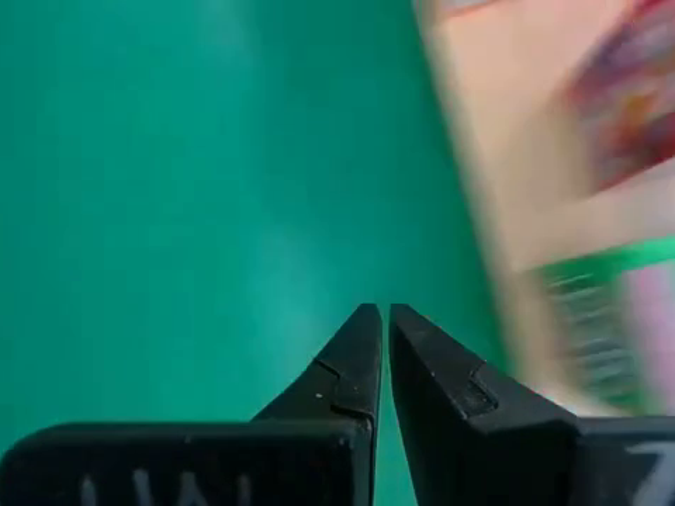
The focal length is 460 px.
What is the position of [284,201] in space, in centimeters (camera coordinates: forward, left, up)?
(34.6, 3.9, 3.8)

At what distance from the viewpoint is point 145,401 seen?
0.340 m

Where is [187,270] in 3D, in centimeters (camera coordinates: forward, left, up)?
(34.9, 11.3, -1.3)

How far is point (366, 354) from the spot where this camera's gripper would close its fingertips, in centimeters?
3.2

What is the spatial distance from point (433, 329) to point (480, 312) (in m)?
0.247

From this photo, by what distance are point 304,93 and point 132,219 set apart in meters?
0.165

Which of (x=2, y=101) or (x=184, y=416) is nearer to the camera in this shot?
(x=184, y=416)

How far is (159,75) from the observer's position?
372mm

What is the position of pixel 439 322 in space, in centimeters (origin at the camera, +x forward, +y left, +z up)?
(32.3, -7.2, -4.9)

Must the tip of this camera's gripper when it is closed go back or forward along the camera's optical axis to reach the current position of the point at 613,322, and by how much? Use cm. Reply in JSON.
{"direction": "forward", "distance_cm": 8.2}

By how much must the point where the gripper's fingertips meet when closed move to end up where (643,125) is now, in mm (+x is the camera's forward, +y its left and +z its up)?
(112, -138, 81)

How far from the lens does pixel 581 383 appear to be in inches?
9.30

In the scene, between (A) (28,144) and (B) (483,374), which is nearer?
(B) (483,374)

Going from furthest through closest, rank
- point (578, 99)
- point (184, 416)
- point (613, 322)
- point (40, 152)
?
point (40, 152) > point (184, 416) > point (578, 99) > point (613, 322)

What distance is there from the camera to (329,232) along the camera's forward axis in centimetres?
34.0

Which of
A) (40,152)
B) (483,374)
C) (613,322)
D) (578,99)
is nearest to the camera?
(483,374)

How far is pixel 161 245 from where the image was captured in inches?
13.91

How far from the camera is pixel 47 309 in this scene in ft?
1.169

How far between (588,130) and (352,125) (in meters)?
0.161

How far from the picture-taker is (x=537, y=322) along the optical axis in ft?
0.899

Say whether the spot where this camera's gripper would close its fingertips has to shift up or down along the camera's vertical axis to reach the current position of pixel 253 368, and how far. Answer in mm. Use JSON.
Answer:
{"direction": "down", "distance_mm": 66}

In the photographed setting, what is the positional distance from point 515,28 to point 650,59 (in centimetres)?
11.4

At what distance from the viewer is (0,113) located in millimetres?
383

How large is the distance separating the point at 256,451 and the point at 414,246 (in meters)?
0.303

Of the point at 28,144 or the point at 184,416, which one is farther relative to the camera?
the point at 28,144

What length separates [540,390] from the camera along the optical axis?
0.273 meters

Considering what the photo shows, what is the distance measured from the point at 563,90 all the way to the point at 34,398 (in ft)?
1.427
